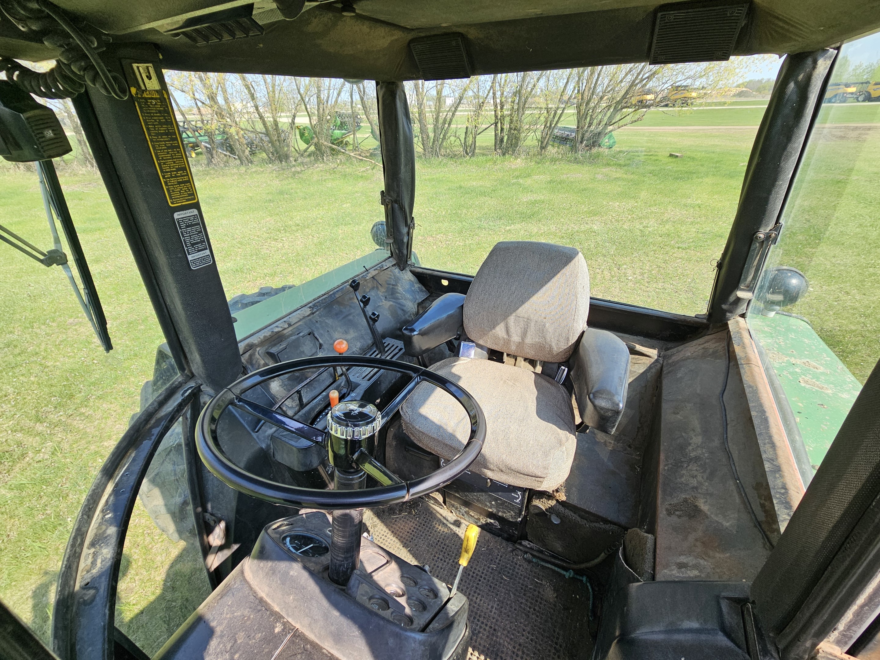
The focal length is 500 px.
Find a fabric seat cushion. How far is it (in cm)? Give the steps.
Pixel: (508, 422)
Opposite edges: (411, 394), (575, 445)
Size in the image = √((575 − 411)² + (445 − 394)²) = 172 px
Physical size ≈ 42.0 cm
Distance = focal length × physical size ÷ size in the image = 500 × 42.0 ÷ 172 = 122.1 cm
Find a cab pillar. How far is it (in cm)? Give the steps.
Pixel: (162, 215)
Opposite edges: (112, 48), (217, 389)
Size in the image = √((217 − 112)² + (389 − 48)²) = 357 px
Physical size ≈ 75.1 cm
Distance = focal length × physical size ÷ size in the image = 500 × 75.1 ÷ 357 = 105.2 cm
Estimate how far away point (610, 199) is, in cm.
173.8
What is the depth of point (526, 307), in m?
1.379
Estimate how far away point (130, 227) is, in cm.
103.8
